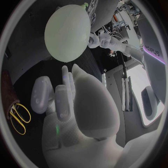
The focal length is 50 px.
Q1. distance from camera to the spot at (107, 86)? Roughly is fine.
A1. It's about 207 centimeters away.

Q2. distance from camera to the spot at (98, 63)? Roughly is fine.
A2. It's about 276 centimeters away.

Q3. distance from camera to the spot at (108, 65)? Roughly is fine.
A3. It's about 257 centimeters away.

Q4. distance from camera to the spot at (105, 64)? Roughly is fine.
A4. It's about 264 centimeters away.

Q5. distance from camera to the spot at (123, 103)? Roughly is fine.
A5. It's about 41 centimeters away.

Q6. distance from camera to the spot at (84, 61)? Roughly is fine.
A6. It's about 147 centimeters away.

